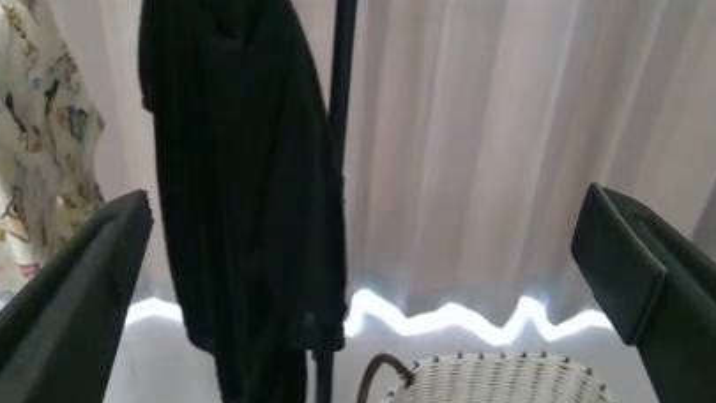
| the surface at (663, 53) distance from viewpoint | 113 cm |
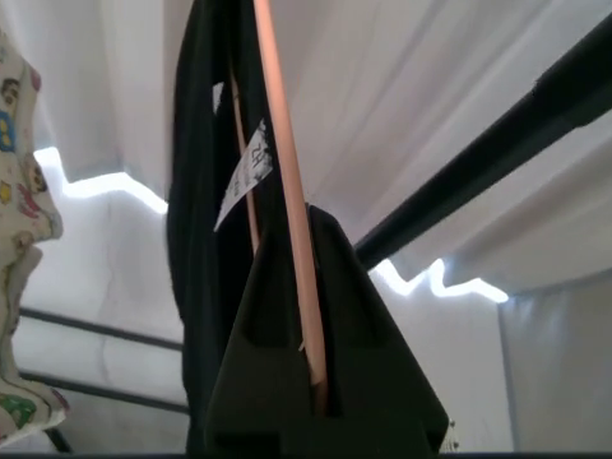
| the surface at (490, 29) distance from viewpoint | 64 cm |
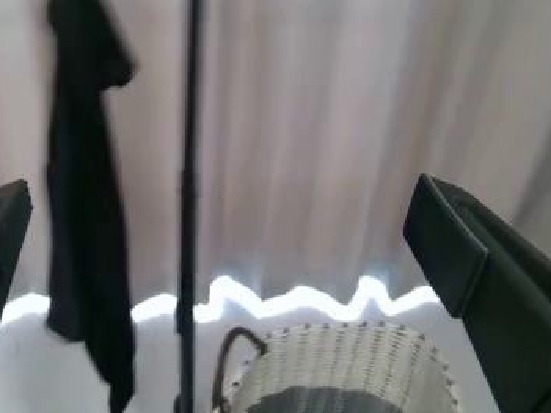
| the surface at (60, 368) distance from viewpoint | 122 cm |
